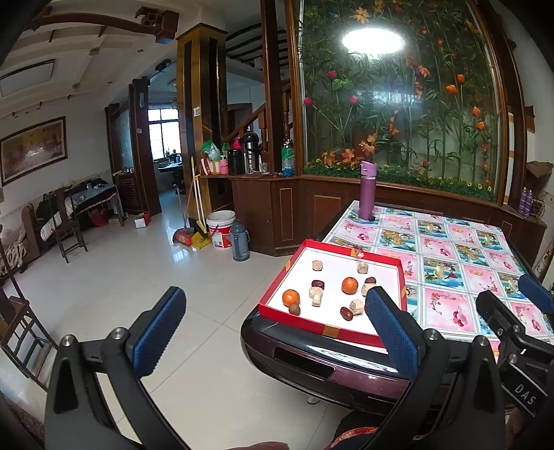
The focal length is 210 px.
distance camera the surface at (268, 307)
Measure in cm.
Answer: About 34 cm
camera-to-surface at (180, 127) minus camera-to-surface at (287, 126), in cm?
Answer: About 29 cm
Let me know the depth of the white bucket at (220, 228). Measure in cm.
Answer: About 200 cm
